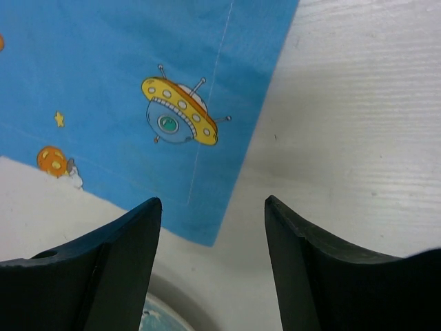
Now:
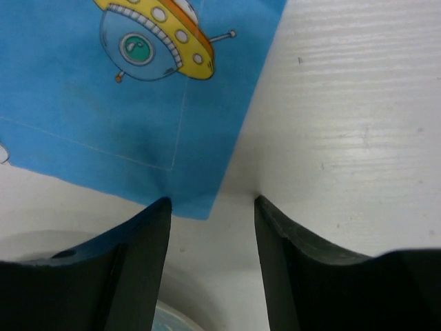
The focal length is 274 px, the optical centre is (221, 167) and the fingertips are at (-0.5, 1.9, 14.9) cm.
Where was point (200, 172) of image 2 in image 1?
[207, 209]
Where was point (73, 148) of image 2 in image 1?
[123, 183]
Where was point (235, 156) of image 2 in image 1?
[232, 202]
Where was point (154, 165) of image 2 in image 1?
[175, 201]
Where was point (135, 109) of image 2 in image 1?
[165, 161]
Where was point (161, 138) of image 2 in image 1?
[181, 182]
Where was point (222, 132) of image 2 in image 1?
[223, 182]
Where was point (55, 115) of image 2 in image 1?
[115, 160]
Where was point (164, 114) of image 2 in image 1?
[184, 165]
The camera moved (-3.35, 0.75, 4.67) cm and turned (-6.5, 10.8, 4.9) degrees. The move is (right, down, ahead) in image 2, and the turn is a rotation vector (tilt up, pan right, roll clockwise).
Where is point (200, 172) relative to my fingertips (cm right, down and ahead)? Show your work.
Match in image 1: (207, 209)
Lens distortion: small
With the camera's turn undone = (207, 209) rotated by (6.5, -10.8, -4.9) degrees = (157, 182)
Parallax in x = 157 - 200 = -43 px
Pixels from centre = 157 - 221 = -64 px
Depth = (focal length * move right - pixels from centre * move ahead) / parallax = (274 * (-3.35) - (-64) * 4.67) / (-43) = (-917.9 - (-298.88)) / (-43) = -619.02 / (-43) = 14.4 cm
Right of the camera = (x - centre x) * depth / focal length = (200 - 221) * 14.4 / 274 = -1.1 cm
Down from the camera = (y - centre y) * depth / focal length = (172 - 167) * 14.4 / 274 = 0.3 cm
Offset = (right, down, depth) - fingertips = (-1.1, 0.3, 14.4) - (-0.5, 1.9, 14.9) = (-0.6, -1.6, -0.5) cm
Between the fingers? maybe
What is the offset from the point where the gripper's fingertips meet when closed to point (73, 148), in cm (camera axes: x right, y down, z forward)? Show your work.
Match in image 1: (123, 183)
Lens distortion: small
With the camera's turn undone = (123, 183) rotated by (6.5, -10.8, -4.9) degrees = (61, 163)
Parallax in y = 163 - 148 = 15 px
Pixels from centre = 163 - 167 = -4 px
Depth = (focal length * move down - pixels from centre * move ahead) / parallax = (274 * 0.75 - (-4) * 4.67) / 15 = (205.5 - (-18.68)) / 15 = 224.18 / 15 = 14.9 cm
Right of the camera = (x - centre x) * depth / focal length = (73 - 221) * 14.9 / 274 = -8.0 cm
Down from the camera = (y - centre y) * depth / focal length = (148 - 167) * 14.9 / 274 = -1.0 cm
Offset = (right, down, depth) - fingertips = (-8.0, -1.0, 14.9) - (-0.5, 1.9, 14.9) = (-7.5, -2.9, 0.0) cm
Between the fingers? no
